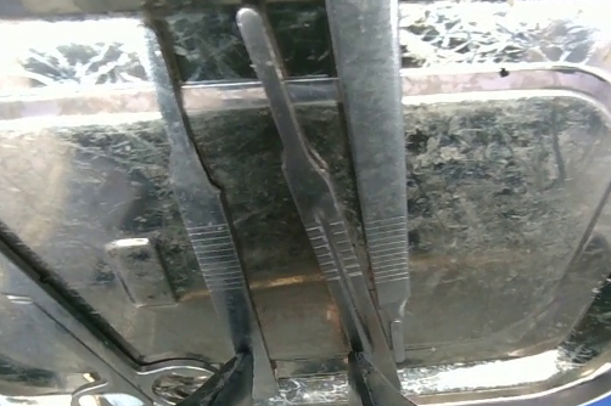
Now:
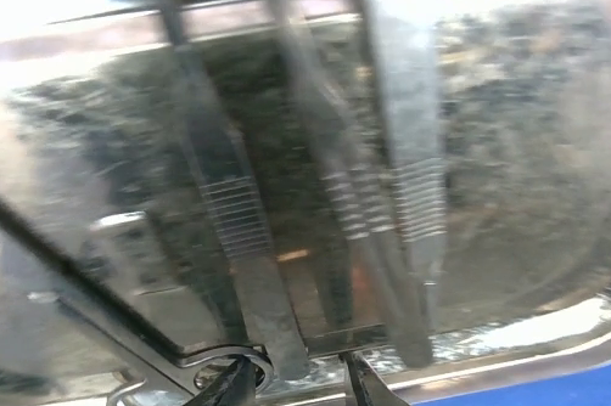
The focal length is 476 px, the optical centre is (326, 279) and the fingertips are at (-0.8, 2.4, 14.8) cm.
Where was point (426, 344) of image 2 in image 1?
[395, 376]
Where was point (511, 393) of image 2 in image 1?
out of view
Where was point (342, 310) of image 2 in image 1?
[317, 337]
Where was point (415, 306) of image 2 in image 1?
[384, 341]
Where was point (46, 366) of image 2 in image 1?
[50, 360]
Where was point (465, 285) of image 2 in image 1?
[430, 326]
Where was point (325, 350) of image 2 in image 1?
[295, 372]
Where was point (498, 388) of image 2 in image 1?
out of view
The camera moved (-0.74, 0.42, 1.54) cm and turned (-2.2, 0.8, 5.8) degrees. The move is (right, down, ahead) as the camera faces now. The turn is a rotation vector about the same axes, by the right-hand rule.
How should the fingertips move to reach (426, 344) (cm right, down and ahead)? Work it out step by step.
Match in image 1: (395, 376)
Lens distortion: small
Corrected for the turn = (395, 376) rotated by (2.2, -0.8, -5.8) degrees = (396, 350)
Parallax in x = 396 - 426 = -30 px
Pixels from centre = 396 - 326 = 70 px
Depth = (focal length * move right - pixels from centre * move ahead) / parallax = (476 * (-0.74) - 70 * 1.54) / (-30) = (-352.24 - 107.8) / (-30) = -460.04 / (-30) = 15.3 cm
Right of the camera = (x - centre x) * depth / focal length = (426 - 326) * 15.3 / 476 = 3.2 cm
Down from the camera = (y - centre y) * depth / focal length = (344 - 279) * 15.3 / 476 = 2.1 cm
From the fingertips = (right, down, depth) - fingertips = (3.2, 2.1, 15.3) - (-0.8, 2.4, 14.8) = (4.0, -0.3, 0.5) cm
Would closing now pinch that exact spot? maybe
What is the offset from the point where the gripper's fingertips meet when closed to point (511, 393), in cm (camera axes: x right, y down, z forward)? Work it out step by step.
Match in image 1: out of view, so can't triangulate
Depth: about 19.0 cm
Right of the camera = (x - centre x) * depth / focal length = (511 - 326) * 19.0 / 476 = 7.4 cm
Down from the camera = (y - centre y) * depth / focal length = (393 - 279) * 19.0 / 476 = 4.6 cm
From the fingertips = (right, down, depth) - fingertips = (7.4, 4.6, 19.0) - (-0.8, 2.4, 14.8) = (8.2, 2.2, 4.2) cm
Would closing now pinch that exact spot? no
